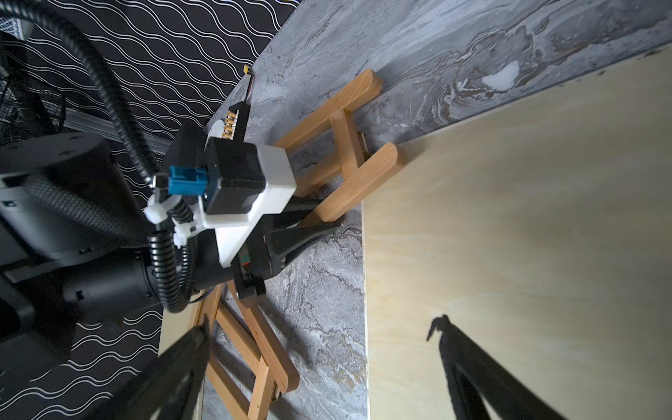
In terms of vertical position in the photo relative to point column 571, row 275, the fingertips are further down.
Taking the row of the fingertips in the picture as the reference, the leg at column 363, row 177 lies above it.
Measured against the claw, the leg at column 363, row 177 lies right.
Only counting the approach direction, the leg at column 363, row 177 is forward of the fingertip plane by 0.13 m.
